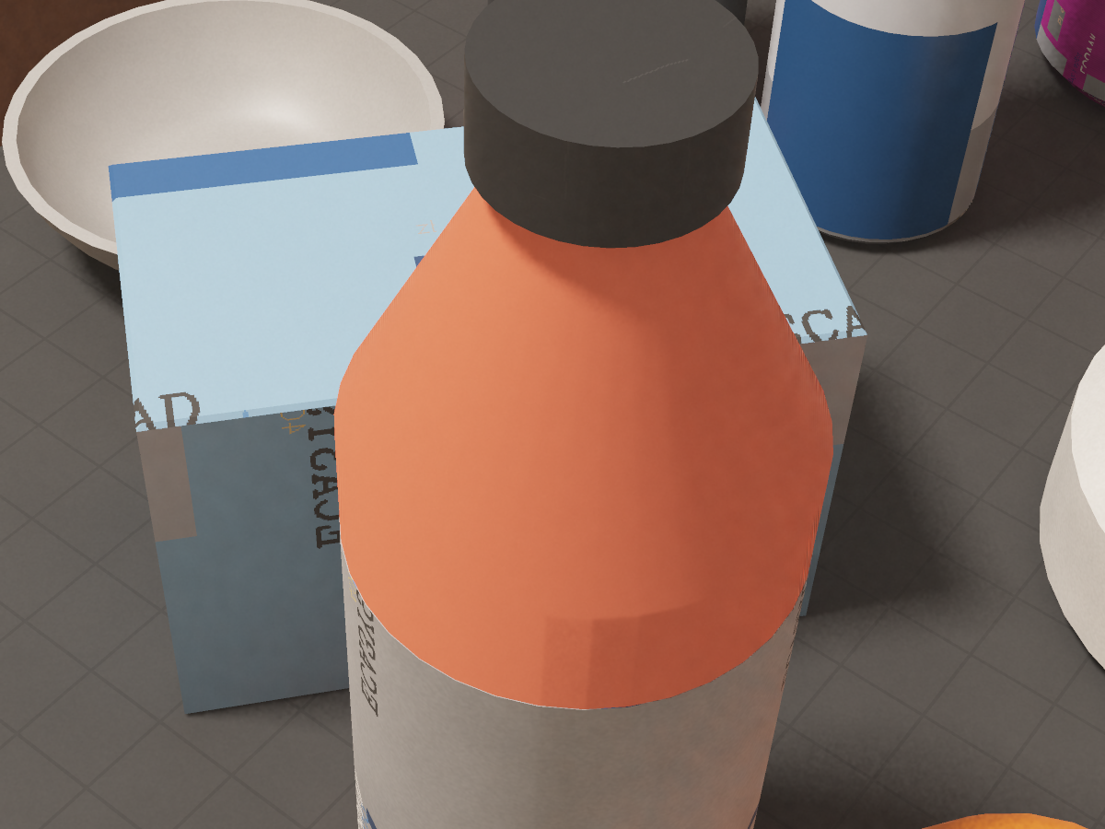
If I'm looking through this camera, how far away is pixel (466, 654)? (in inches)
8.9 inches
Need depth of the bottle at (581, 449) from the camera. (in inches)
8.3 inches
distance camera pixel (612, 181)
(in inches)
7.5 inches
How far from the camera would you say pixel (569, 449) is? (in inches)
8.3 inches
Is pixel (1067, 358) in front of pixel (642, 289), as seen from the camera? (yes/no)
no
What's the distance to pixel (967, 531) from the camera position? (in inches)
15.4 inches
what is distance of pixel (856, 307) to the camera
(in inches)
17.1 inches
